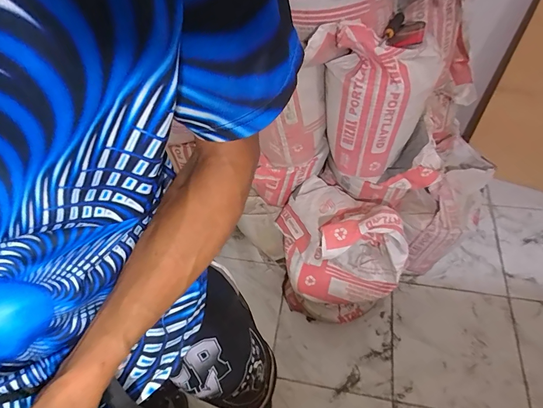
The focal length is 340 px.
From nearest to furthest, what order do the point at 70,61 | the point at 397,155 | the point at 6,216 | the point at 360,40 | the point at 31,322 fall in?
the point at 70,61, the point at 6,216, the point at 31,322, the point at 360,40, the point at 397,155

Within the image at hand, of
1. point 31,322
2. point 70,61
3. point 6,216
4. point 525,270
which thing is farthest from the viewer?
point 525,270

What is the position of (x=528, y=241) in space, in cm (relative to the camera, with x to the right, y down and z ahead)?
(96.7, 14.2, 128.2)

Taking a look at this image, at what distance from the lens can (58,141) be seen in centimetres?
19.9

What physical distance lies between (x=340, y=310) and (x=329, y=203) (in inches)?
12.73

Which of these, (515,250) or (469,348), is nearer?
(469,348)

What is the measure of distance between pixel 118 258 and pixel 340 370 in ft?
3.268

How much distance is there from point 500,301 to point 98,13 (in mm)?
1389

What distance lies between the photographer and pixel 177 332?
366mm

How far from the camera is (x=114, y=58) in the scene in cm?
19.2

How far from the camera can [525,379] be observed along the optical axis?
103.4 centimetres

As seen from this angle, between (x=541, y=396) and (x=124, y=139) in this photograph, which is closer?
(x=124, y=139)

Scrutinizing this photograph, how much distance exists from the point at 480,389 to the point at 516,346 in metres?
0.195

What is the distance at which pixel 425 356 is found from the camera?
43.13 inches

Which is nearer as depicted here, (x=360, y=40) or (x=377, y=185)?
(x=360, y=40)

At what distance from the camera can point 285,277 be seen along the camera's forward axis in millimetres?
1284

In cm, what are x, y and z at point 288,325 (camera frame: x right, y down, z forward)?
(5.9, 42.7, 120.0)

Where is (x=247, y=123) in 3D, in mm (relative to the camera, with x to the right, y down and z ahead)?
(-20, -65, 276)

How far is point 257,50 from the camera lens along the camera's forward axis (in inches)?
9.69

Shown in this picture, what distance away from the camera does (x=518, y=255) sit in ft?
4.093

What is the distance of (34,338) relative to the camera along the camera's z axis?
263 millimetres

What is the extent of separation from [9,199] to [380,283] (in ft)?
3.142

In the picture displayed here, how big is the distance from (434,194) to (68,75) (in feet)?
3.606
